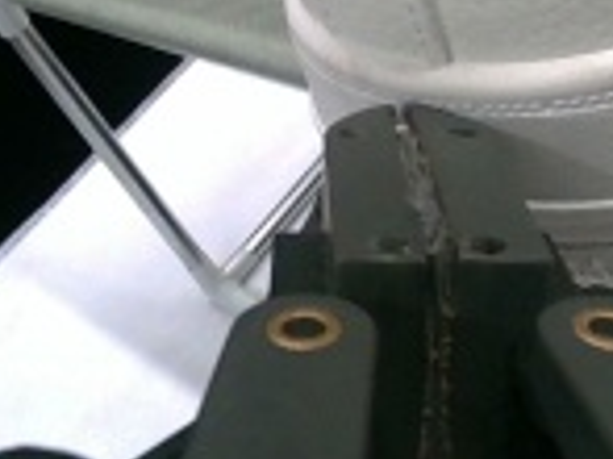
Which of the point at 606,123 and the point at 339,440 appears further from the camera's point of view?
the point at 606,123

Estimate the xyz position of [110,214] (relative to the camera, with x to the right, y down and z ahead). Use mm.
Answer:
(-107, -9, 498)

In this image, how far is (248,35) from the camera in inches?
8.04

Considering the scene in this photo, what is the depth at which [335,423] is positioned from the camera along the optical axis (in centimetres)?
6.3

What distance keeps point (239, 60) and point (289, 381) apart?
148 mm

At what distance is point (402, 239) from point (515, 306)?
1.2 centimetres

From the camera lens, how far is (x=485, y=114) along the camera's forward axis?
99 millimetres

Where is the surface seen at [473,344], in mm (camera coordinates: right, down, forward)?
(15, 10, 80)

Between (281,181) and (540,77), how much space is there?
36.5 centimetres

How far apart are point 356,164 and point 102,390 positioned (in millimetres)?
350

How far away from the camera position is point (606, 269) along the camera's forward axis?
11.3cm

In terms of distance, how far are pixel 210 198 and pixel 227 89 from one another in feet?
0.277

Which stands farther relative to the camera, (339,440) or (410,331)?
(410,331)

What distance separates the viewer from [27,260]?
50.4cm

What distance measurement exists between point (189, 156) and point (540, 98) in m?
0.418

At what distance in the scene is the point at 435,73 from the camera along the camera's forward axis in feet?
0.334

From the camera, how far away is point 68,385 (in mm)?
432

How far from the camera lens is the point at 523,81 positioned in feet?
0.310

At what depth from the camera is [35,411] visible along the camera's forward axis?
17.05 inches

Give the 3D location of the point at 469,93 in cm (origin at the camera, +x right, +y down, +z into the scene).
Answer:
(1.8, -1.5, 9.9)
